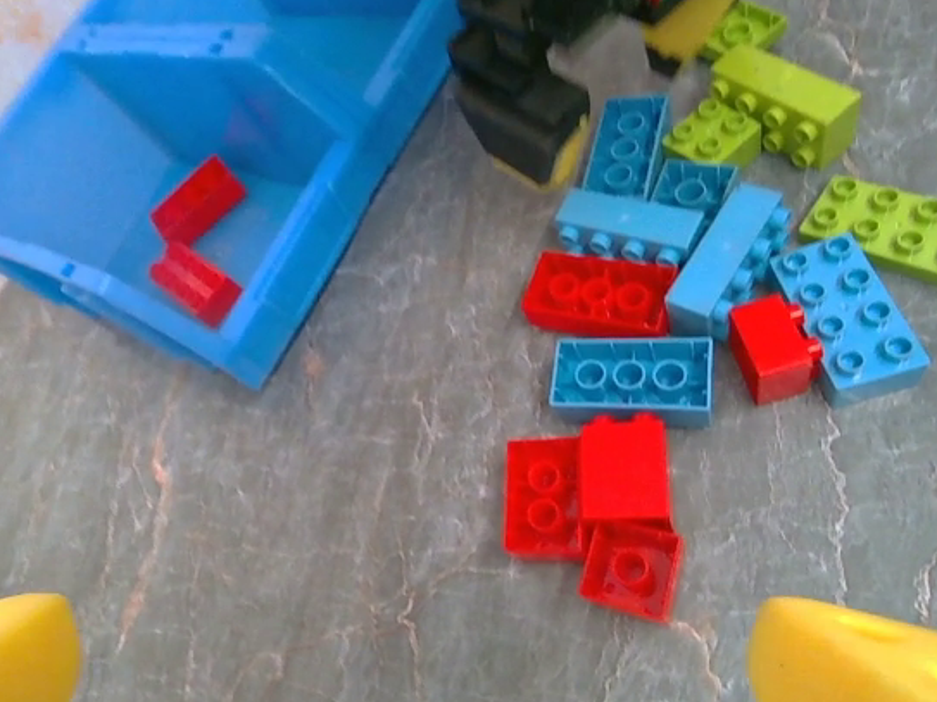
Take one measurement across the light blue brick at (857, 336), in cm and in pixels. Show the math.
Physical span ≈ 6.6 cm
Edges: (814, 244), (885, 394)
Apparent span = sqrt((885 - 814)^2 + (394 - 244)^2) = 166 px
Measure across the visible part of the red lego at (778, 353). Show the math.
Physical span ≈ 4.1 cm
Edges: (754, 300), (797, 394)
Apparent span = sqrt((797 - 754)^2 + (394 - 300)^2) = 103 px
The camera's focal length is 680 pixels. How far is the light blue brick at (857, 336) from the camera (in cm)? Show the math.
Depth = focal length * physical span / apparent span = 680 * 6.6 / 166 = 27.0 cm
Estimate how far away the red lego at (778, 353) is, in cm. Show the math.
Depth = focal length * physical span / apparent span = 680 * 4.1 / 103 = 27.1 cm
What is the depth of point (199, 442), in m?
0.40
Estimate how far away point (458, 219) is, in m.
0.39
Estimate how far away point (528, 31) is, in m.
0.26
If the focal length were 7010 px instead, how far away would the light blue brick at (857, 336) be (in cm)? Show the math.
Depth = focal length * physical span / apparent span = 7010 * 6.6 / 166 = 278.7 cm
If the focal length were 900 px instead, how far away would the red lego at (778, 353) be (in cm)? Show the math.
Depth = focal length * physical span / apparent span = 900 * 4.1 / 103 = 35.8 cm
